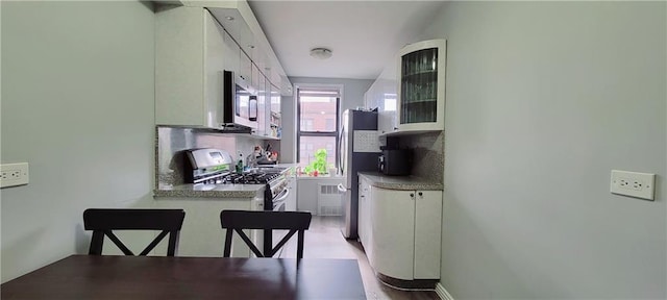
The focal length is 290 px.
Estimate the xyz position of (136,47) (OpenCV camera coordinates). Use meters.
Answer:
(-1.23, -0.64, 1.79)

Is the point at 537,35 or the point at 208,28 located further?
the point at 208,28

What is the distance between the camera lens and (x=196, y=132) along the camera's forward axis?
2627mm

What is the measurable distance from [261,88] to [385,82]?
1.41m

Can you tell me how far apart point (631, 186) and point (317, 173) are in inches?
170

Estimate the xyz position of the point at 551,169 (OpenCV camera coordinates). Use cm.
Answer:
(94, 8, 124)

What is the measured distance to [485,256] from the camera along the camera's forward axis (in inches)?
69.4

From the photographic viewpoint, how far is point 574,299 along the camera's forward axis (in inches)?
45.0

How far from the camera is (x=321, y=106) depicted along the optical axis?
5.28 metres

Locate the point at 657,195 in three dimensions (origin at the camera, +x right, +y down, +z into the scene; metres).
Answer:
(0.96, 0.13, 0.86)

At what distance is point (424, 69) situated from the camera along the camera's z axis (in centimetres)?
247

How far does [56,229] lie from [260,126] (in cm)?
200

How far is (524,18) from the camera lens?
1428 mm

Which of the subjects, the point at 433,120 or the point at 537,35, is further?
the point at 433,120

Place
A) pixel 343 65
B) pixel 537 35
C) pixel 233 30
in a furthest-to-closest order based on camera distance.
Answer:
1. pixel 343 65
2. pixel 233 30
3. pixel 537 35

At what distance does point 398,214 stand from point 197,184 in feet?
5.41

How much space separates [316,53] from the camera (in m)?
3.50

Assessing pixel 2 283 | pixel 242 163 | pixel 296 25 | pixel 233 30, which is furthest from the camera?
pixel 242 163

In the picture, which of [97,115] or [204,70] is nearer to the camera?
[97,115]

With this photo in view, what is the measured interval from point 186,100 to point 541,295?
90.5 inches

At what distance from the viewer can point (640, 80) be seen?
0.90 metres

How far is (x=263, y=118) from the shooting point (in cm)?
336

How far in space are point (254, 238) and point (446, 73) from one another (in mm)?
1970
